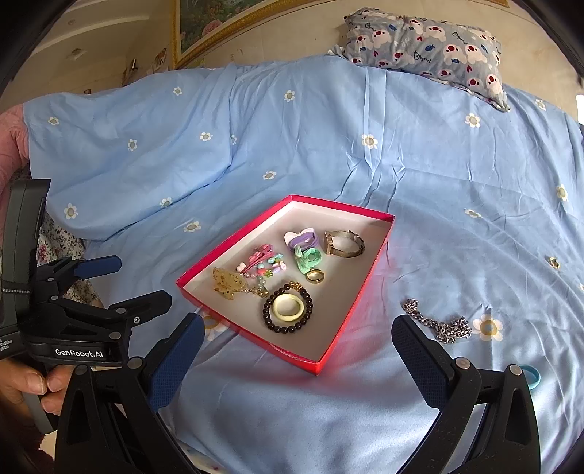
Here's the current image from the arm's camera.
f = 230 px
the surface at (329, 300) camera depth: 25.7 cm
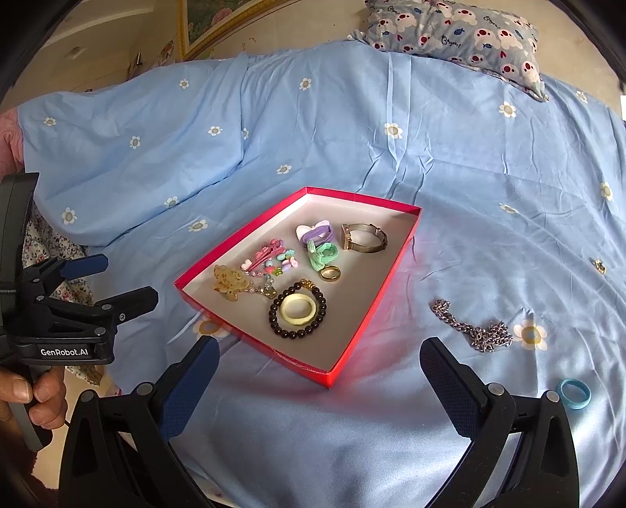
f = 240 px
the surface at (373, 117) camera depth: 51.1 cm
